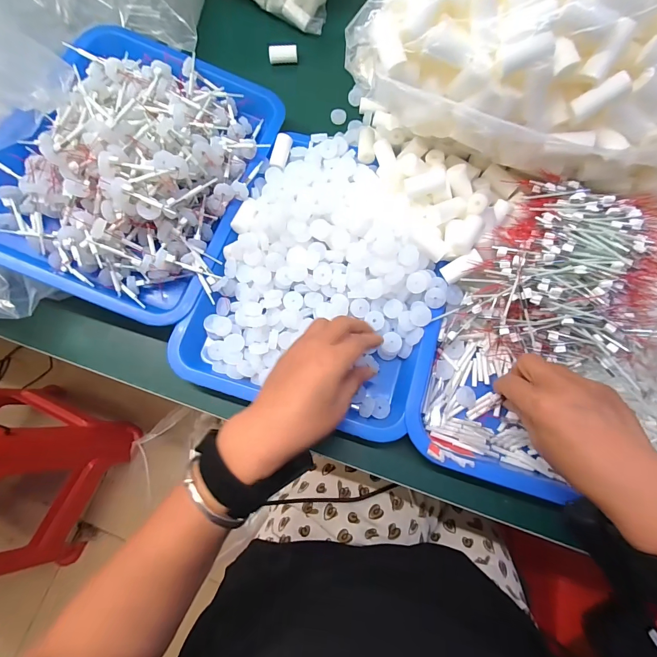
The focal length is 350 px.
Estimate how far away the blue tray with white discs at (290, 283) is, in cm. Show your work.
Edge pixels: (336, 133), (251, 400)
True span ≈ 30.5 cm
Span in pixels = √((336 - 251)² + (400 - 133)²) = 280 px
Depth = focal length × true span / span in pixels = 350 × 30.5 / 280 = 38.1 cm
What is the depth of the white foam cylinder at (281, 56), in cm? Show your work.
Edge pixels: (268, 55), (297, 55)
True span ≈ 4.3 cm
Span in pixels = 297 - 268 = 29 px
Depth = focal length × true span / span in pixels = 350 × 4.3 / 29 = 51.9 cm
